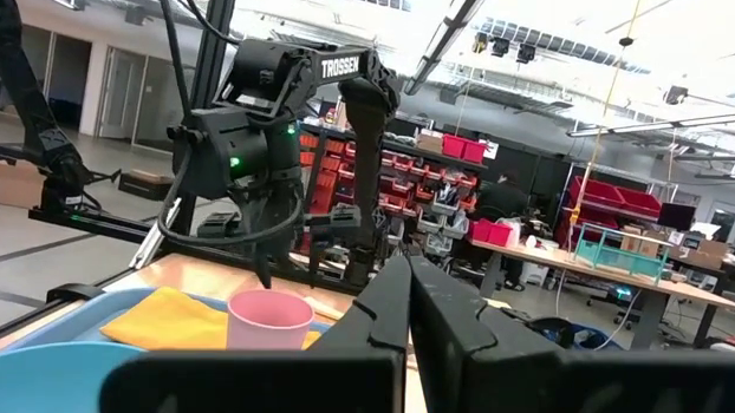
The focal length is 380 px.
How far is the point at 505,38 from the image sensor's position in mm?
4073

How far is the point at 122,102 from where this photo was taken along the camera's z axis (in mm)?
4890

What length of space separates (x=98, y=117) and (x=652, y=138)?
693.8 centimetres

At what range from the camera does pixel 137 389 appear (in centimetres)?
3.4

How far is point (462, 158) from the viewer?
2.357 meters

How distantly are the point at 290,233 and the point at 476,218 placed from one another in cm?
241.0

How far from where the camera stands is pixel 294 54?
363mm

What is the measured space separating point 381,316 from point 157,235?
736 millimetres

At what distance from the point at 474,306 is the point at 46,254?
3.383 metres

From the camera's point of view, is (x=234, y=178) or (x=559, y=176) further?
(x=559, y=176)

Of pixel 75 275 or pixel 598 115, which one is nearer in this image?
pixel 75 275

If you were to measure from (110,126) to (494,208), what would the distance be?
4858 mm

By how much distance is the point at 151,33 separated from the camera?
191.43 inches

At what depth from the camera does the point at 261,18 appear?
461.6cm

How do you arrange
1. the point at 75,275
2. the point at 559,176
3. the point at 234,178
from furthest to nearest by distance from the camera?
the point at 559,176, the point at 75,275, the point at 234,178

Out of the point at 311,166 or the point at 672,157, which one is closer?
the point at 311,166

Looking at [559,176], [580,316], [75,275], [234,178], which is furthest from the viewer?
[559,176]

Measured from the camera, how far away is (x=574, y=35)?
149.17 inches

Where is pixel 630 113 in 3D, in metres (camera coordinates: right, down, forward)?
(3.172, -1.118, 4.551)

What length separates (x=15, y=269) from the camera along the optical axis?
229.7cm

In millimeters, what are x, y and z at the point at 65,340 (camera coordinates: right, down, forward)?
(-321, 143, 401)

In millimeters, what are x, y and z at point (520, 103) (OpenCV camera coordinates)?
(1918, -1295, 4757)

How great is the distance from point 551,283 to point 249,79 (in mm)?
4112
